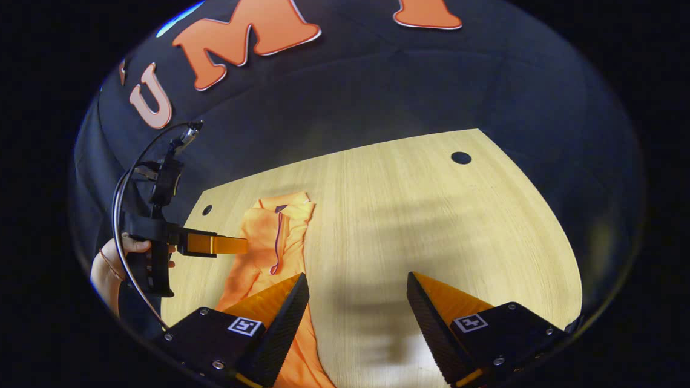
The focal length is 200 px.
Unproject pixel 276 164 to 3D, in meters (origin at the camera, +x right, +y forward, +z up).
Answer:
(-0.236, 0.633, 0.114)

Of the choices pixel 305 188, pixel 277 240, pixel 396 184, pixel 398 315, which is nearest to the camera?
pixel 398 315

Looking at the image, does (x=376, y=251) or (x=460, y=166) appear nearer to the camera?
(x=376, y=251)

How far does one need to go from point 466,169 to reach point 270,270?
1.548 feet

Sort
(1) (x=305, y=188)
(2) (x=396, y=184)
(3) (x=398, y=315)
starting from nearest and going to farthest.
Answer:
(3) (x=398, y=315), (2) (x=396, y=184), (1) (x=305, y=188)

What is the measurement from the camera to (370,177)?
45.7 cm

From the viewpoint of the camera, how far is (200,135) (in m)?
0.48

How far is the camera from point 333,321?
0.24 metres

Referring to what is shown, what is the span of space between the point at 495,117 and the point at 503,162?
0.19 meters

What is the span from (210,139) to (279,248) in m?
0.47

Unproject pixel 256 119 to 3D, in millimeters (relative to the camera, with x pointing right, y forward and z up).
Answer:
(-246, 461, 233)

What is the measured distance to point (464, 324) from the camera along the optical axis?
5.5 centimetres

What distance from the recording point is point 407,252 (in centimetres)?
29.1

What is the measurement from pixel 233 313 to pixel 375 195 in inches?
14.39

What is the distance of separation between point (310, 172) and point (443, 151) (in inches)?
14.71

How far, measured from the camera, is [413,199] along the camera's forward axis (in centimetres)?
36.8

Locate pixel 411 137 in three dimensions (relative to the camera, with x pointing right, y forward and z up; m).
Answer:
(0.196, 0.530, 0.190)

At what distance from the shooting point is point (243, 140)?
52.4 centimetres

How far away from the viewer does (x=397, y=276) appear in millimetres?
265

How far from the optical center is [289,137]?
527 millimetres

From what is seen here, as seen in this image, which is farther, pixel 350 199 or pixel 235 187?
pixel 235 187

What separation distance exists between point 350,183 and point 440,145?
0.888 ft
